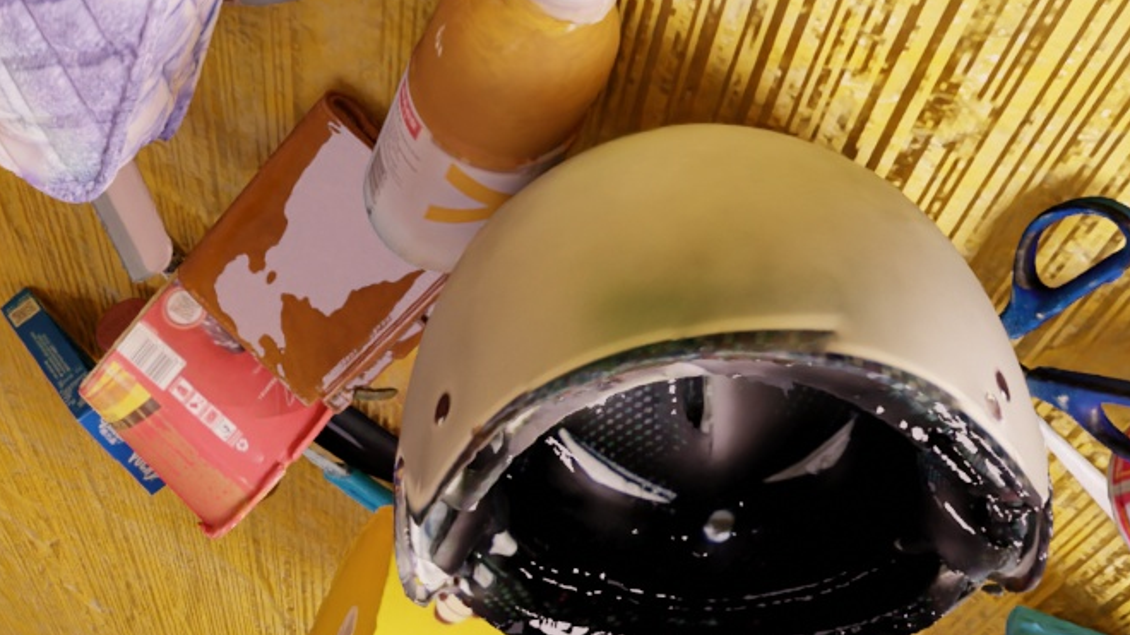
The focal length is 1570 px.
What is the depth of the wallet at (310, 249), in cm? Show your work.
Edge pixels: (375, 127), (208, 314)
Physical span ≈ 11.4 cm
Span in the image = √((375 − 208)² + (314 − 127)²) = 251 px
Depth = focal length × physical span ÷ span in the image = 1570 × 11.4 ÷ 251 = 71.3 cm
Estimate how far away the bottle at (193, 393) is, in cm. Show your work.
Edge pixels: (122, 331), (271, 489)
Physical span ≈ 13.8 cm
Span in the image = √((271 − 122)² + (489 − 331)²) = 217 px
Depth = focal length × physical span ÷ span in the image = 1570 × 13.8 ÷ 217 = 99.8 cm
